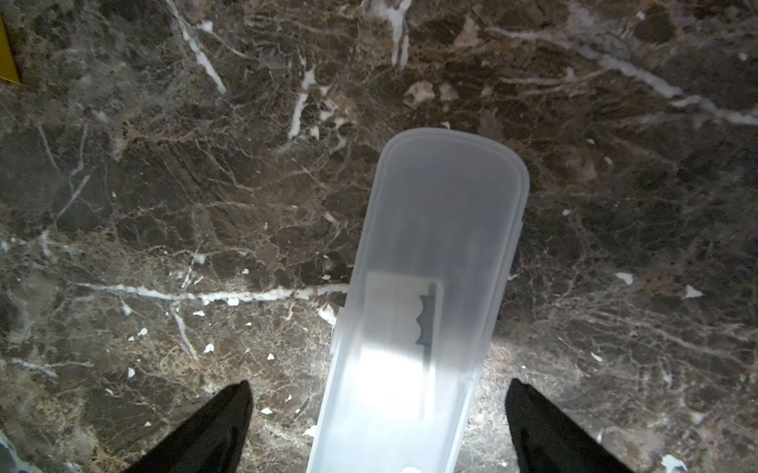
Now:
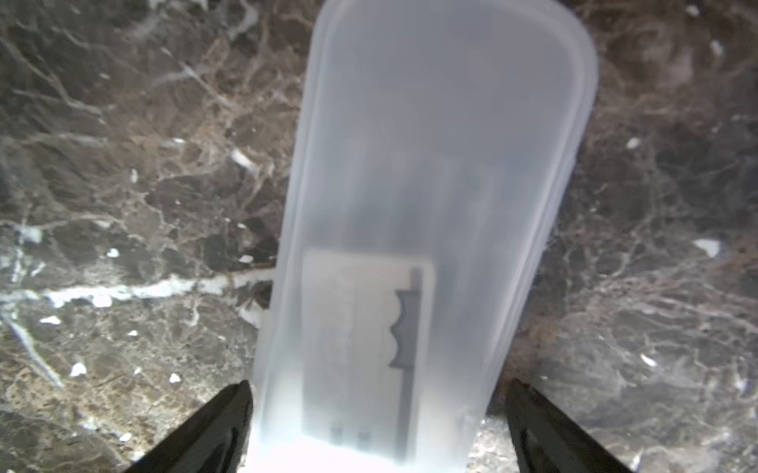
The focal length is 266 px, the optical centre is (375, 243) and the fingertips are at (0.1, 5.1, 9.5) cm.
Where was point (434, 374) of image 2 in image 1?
[444, 349]
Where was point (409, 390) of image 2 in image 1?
[428, 360]
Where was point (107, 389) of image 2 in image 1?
[225, 363]
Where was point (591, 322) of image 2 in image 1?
[552, 327]
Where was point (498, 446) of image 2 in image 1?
[493, 420]
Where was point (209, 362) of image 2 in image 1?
[295, 346]
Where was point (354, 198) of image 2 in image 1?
[398, 242]
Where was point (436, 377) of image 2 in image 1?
[445, 352]
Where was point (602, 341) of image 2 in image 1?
[561, 341]
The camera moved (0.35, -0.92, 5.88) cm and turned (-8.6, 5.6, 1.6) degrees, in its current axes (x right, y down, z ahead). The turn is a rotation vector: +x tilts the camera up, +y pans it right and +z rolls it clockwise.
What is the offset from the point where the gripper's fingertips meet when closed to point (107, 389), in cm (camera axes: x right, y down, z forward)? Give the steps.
In image 1: (225, 363)
Lens distortion: small
With the camera's turn undone = (225, 363) rotated by (8.6, -5.6, -1.6) degrees = (202, 328)
Shift in x = 202 − 107 = 95 px
Pixels from centre = 202 − 375 = -173 px
Depth = (focal length × move right − pixels from centre × move ahead) / shift = (266 × 0.35 − (-173) × 5.88) / 95 = (93.1 − (-1017.24)) / 95 = 1110.34 / 95 = 11.7 cm
Right of the camera ≈ -11.8 cm
Down from the camera ≈ 6.0 cm
Offset = (right, down, depth) − fingertips = (-11.8, 6.0, 11.7) − (0.1, 5.1, 9.5) = (-11.9, 0.9, 2.2) cm
Between the fingers? no
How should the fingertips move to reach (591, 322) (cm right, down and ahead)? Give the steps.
In image 1: (552, 327)
Lens distortion: small
With the camera's turn undone = (552, 327) rotated by (8.6, -5.6, -1.6) degrees = (513, 277)
Shift in x = 513 − 591 = -78 px
Pixels from centre = 513 − 375 = 138 px
Depth = (focal length × move right − pixels from centre × move ahead) / shift = (266 × 0.35 − 138 × 5.88) / (-78) = (93.1 − 811.44) / (-78) = -718.34 / (-78) = 9.2 cm
Right of the camera = (x − centre x) × depth / focal length = (591 − 375) × 9.2 / 266 = 7.5 cm
Down from the camera = (y − centre y) × depth / focal length = (322 − 243) × 9.2 / 266 = 2.7 cm
Offset = (right, down, depth) − fingertips = (7.5, 2.7, 9.2) − (0.1, 5.1, 9.5) = (7.4, -2.4, -0.3) cm
Between the fingers? no
